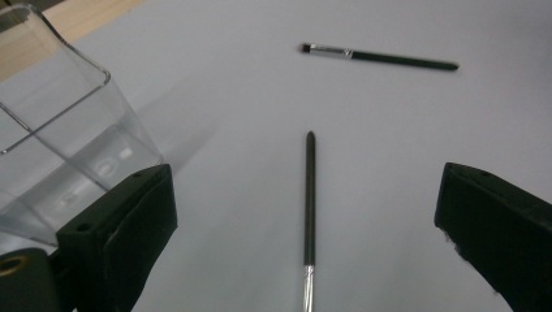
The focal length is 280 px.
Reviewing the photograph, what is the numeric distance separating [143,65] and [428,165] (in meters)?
0.260

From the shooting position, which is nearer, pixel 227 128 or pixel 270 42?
pixel 227 128

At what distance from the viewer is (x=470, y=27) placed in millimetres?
299

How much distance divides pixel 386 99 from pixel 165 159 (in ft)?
0.627

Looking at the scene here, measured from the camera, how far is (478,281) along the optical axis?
17.8 cm

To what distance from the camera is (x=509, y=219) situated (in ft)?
0.217

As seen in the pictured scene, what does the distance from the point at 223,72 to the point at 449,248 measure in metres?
0.227

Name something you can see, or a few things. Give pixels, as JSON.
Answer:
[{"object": "clear plastic organizer", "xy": [57, 144]}]

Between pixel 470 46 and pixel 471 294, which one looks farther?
pixel 470 46

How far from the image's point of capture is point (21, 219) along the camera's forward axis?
14.0 cm

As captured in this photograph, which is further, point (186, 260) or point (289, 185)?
point (289, 185)

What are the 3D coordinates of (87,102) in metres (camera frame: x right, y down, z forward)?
(-0.091, -0.026, 0.135)

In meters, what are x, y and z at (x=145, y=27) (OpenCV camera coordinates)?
(-0.133, -0.130, 0.285)

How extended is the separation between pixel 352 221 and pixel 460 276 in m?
0.075

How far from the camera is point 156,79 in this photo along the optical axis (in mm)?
252

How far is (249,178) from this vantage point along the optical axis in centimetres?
20.9

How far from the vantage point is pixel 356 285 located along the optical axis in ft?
0.575

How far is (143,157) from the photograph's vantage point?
0.633 feet
